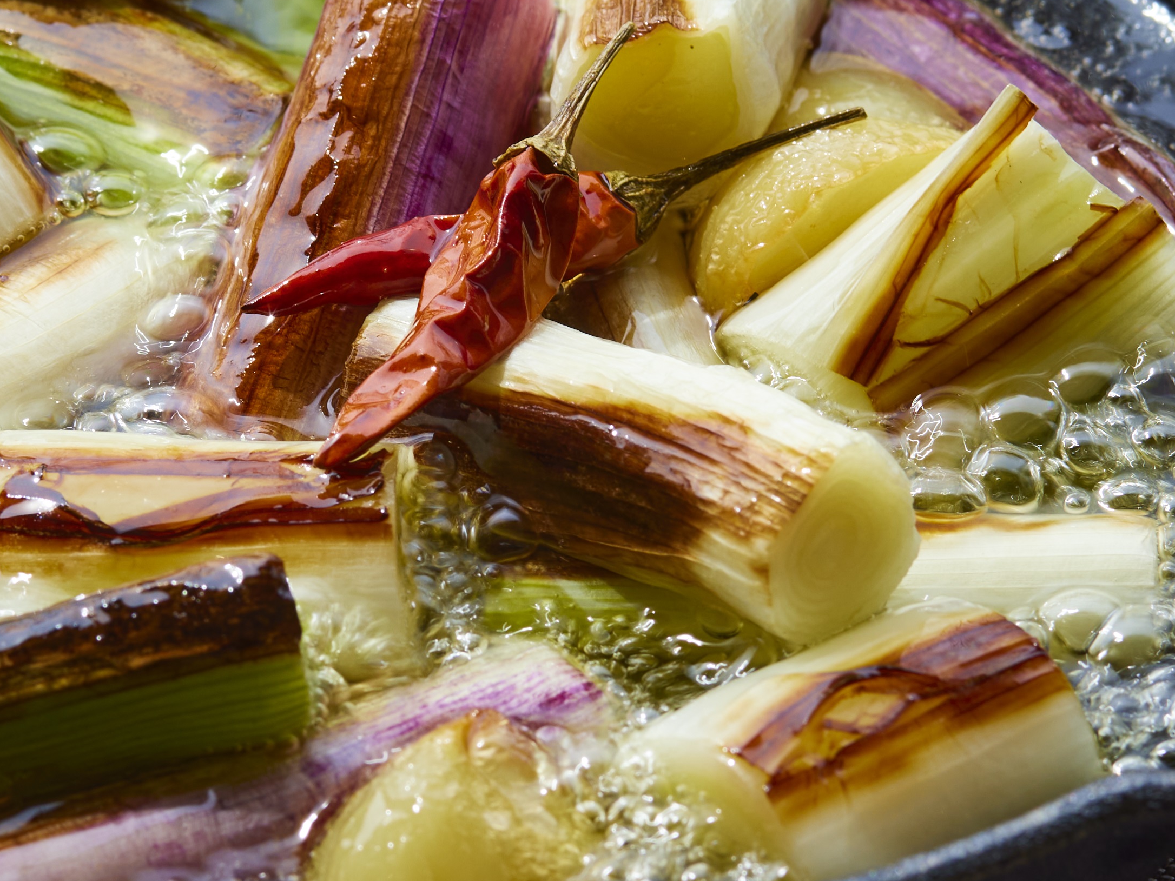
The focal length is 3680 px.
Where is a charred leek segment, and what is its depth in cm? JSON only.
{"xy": [10, 699], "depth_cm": 25.0}
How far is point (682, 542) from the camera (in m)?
0.27
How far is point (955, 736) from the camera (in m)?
0.25
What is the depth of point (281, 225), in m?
0.29
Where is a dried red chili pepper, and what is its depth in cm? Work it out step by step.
Pixel: (494, 261)
Opposite edges: (317, 457), (859, 111)
Span in the image = sqrt((859 - 317)**2 + (457 - 111)**2) = 643 px
True span ~ 4.8 cm
Depth = focal length * true span / span in the image = 3680 * 4.8 / 643 = 27.5 cm
